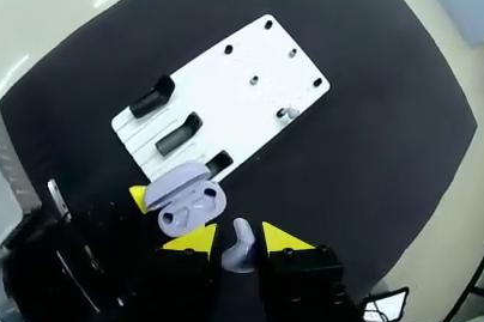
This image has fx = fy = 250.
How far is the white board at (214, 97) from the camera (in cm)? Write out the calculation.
Actual size ≈ 15.9 cm
Edge pixels: (189, 62), (254, 152)
Size in the image = √((254 - 189)² + (152 - 62)²) = 111 px
Distance = focal length × actual size / size in the image = 250 × 15.9 / 111 = 35.8 cm
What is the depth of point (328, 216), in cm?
35.7
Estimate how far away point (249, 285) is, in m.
0.319
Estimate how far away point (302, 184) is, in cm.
35.7
